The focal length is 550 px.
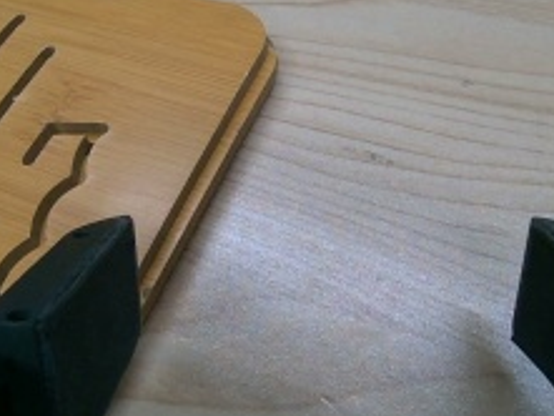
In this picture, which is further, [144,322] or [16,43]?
[16,43]

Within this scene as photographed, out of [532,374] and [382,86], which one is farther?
[382,86]

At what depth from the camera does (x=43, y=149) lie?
13.4 centimetres

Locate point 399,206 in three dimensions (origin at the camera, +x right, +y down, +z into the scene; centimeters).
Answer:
(2.9, 0.0, 12.8)

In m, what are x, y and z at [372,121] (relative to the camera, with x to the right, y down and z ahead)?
(0.024, -0.022, 0.141)

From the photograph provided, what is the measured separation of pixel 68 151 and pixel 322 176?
6.2 cm

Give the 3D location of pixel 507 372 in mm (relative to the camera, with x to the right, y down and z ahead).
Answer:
(47, 33, 108)

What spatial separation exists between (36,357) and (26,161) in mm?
82

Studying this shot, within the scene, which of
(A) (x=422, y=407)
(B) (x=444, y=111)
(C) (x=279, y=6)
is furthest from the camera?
(C) (x=279, y=6)

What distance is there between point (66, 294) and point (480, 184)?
9.7 centimetres

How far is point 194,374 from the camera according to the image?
112 millimetres

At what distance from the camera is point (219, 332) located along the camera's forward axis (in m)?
0.12

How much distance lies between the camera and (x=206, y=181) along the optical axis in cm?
12.7

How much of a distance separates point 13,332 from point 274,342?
0.198 ft

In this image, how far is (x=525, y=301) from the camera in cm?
9.1

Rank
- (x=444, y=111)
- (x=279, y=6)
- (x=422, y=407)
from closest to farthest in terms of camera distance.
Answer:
(x=422, y=407)
(x=444, y=111)
(x=279, y=6)

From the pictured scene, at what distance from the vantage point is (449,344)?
0.365 feet

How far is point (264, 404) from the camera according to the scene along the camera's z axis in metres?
0.11

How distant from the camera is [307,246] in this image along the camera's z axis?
0.409ft

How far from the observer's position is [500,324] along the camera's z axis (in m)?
0.11

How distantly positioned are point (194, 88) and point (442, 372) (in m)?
0.09

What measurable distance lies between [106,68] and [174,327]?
7.2cm

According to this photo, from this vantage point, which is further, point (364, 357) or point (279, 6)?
point (279, 6)
